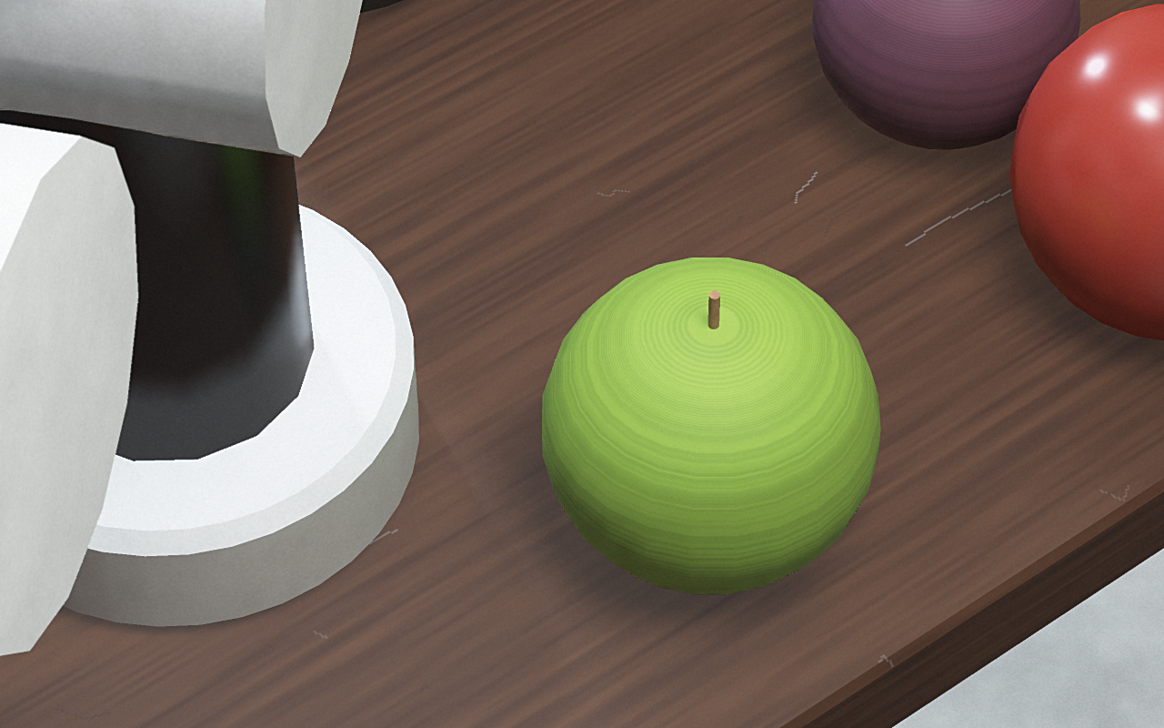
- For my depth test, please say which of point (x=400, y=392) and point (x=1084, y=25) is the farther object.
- Farther: point (x=1084, y=25)
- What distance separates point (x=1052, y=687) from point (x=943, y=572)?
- Straight line: 85.3 cm.
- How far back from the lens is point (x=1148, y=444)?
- It's about 81.2 cm away.
